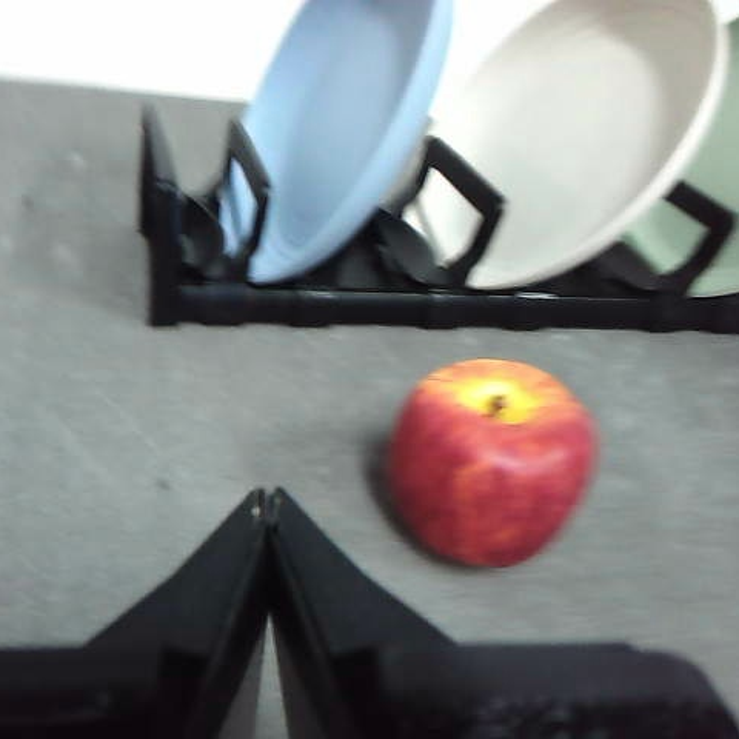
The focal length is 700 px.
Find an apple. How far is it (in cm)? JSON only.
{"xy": [493, 450], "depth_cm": 23.6}
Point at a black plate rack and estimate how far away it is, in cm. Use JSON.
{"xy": [387, 280], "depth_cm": 43.2}
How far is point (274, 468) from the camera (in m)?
0.298
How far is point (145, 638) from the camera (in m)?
0.080
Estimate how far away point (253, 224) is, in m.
0.368
